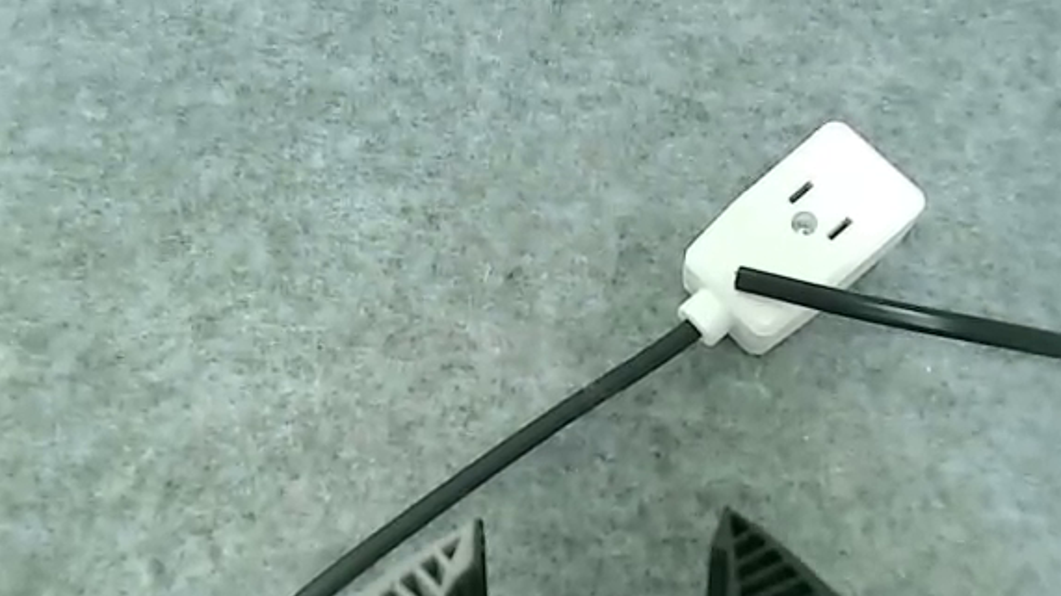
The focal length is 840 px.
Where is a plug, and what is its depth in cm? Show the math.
Pixel: (831, 208)
Endpoints: (699, 328), (885, 157)
Apparent size = √((885 − 699)² + (328 − 157)²) = 253 px
Actual size ≈ 5.6 cm
Depth = focal length × actual size ÷ apparent size = 840 × 5.6 ÷ 253 = 18.6 cm
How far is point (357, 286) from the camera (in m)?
0.196
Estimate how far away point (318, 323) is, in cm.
19.2
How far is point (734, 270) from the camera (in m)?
0.183
